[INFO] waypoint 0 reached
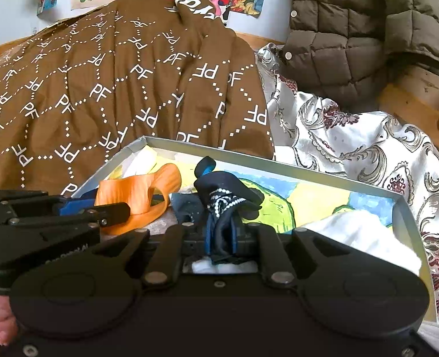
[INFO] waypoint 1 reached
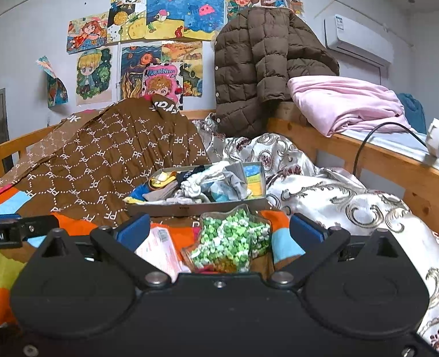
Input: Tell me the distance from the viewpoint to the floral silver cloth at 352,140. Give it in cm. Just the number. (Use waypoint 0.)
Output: 42.0
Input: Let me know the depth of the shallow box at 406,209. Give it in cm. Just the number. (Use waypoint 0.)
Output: 24.6
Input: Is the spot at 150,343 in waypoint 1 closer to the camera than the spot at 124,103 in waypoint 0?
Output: Yes
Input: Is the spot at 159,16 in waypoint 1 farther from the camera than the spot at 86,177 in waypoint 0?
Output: Yes
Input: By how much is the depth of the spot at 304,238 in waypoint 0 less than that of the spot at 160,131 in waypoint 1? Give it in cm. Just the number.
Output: 103.1
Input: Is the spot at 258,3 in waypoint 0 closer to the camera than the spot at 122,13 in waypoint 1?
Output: Yes
